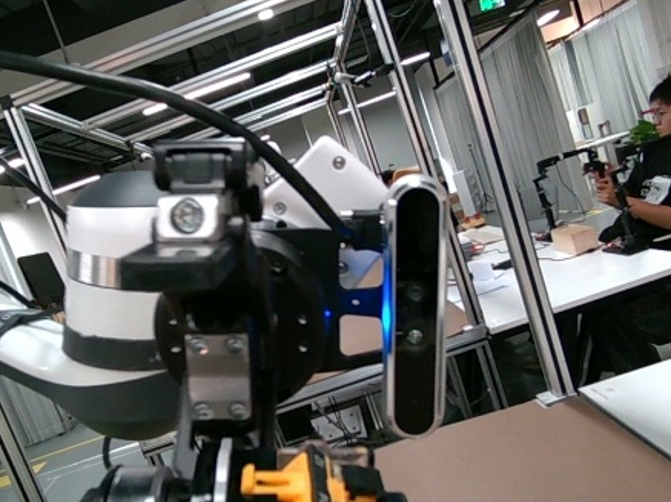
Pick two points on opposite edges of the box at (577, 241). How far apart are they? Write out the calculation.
Actual size ≈ 18.7 cm
Endpoints: (553, 241), (598, 241)
Apparent size = 598 − 553 = 45 px
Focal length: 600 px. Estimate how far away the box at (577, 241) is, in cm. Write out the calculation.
Distance from the camera = focal length × actual size ÷ apparent size = 600 × 18.7 ÷ 45 = 249.3 cm
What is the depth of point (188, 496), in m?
0.136
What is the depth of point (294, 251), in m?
0.244
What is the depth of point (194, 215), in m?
0.165
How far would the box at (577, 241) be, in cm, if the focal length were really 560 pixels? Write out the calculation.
Distance from the camera = focal length × actual size ÷ apparent size = 560 × 18.7 ÷ 45 = 232.7 cm
